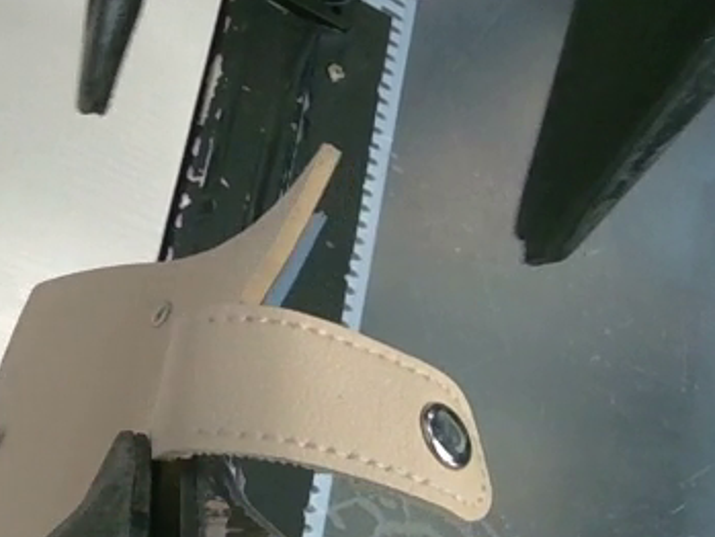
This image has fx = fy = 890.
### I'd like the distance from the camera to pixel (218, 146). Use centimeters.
50.6 centimeters

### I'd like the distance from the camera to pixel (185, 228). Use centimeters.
48.0 centimeters

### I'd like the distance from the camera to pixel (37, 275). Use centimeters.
42.5 centimeters

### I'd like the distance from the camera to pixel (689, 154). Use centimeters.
76.9 centimeters

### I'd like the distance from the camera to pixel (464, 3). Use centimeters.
65.5 centimeters

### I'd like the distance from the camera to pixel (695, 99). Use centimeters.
16.0 centimeters

